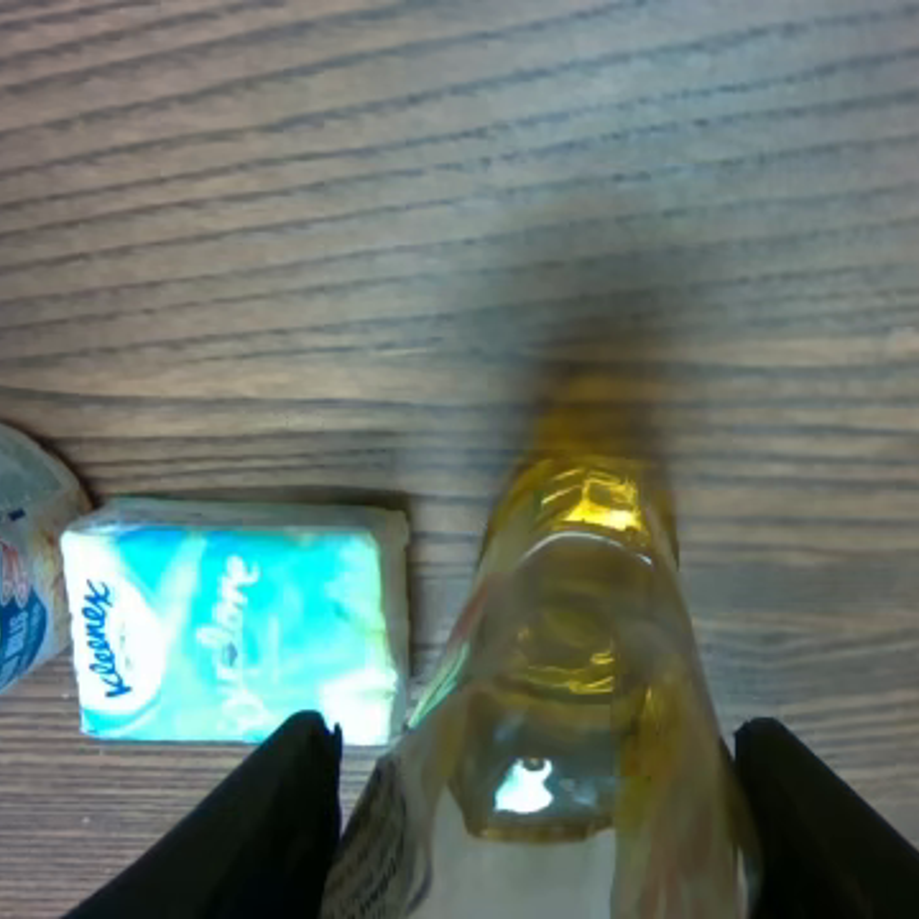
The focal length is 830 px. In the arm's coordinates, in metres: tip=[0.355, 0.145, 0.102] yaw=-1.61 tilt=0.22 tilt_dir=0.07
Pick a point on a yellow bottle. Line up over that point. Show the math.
Yellow bottle: pixel (550, 807)
Spot straight below the gripper: (559, 759)
Error right in the picture ≈ -0.001 m
Error up in the picture ≈ 0.000 m
Picture right, in the arm's axes = (cos(yaw), sin(yaw)) = (cos(-1.61), sin(-1.61)) = (-0.039, -0.999)
Picture up, in the arm's axes = (-sin(yaw), cos(yaw)) = (0.999, -0.039)
Move = error right × picture right + error up × picture up = -0.001 × (-0.039, -0.999) + 0.000 × (0.999, -0.039) = (0.000, 0.001) m
New position = tip + move = (0.355, 0.145) + (0.000, 0.001) = (0.355, 0.146) m
Distance to move = √(0.000² + 0.001²) = 0.001 m
Lined up to begin with (within 0.02 m)? 0.001 < 0.02, so yes
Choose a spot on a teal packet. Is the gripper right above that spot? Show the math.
Teal packet: pixel (238, 598)
Spot straight below the gripper: (559, 759)
Error right in the picture ≈ -0.072 m
Error up in the picture ≈ -0.015 m (measured in the arm's xy plane; from this camera angle, the point appears above the landing spot)
Picture right, in the arm's axes = (cos(yaw), sin(yaw)) = (cos(-1.61), sin(-1.61)) = (-0.039, -0.999)
Picture up, in the arm's axes = (-sin(yaw), cos(yaw)) = (0.999, -0.039)
Move = error right × picture right + error up × picture up = -0.072 × (-0.039, -0.999) + (-0.015) × (0.999, -0.039) = (-0.012, 0.073) m
New position = tip + move = (0.355, 0.145) + (-0.012, 0.073) = (0.343, 0.218) m
Distance to move = √((-0.012)² + 0.073²) = 0.074 m
Lined up (within 0.02 m)? 0.074 ≥ 0.02, so no
